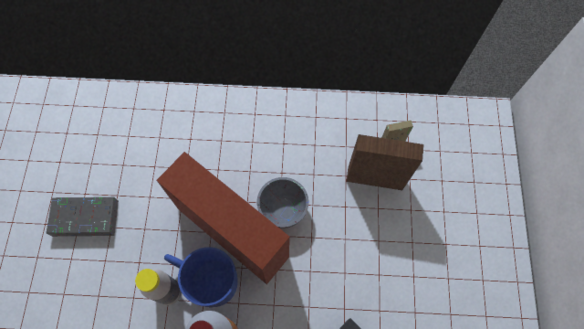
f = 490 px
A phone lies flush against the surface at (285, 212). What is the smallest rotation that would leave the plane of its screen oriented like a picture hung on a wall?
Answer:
89°
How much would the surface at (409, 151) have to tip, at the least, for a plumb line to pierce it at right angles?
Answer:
0°
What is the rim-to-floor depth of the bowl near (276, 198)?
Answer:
1.6 inches
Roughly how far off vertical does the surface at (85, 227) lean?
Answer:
90°
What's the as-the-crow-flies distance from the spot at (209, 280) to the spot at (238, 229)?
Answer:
6.5 inches
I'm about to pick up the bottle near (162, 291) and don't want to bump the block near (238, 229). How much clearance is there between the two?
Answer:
3.4 inches
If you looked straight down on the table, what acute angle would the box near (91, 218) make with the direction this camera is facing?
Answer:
88°
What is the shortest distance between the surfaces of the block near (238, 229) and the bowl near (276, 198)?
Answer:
0.5 inches
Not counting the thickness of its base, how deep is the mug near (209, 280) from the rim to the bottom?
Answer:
3.0 inches
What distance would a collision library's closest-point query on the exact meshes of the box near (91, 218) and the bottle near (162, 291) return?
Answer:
4.5 inches
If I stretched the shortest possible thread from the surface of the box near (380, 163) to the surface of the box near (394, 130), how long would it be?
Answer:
2.0 inches
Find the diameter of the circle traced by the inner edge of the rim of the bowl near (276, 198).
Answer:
3.0 inches
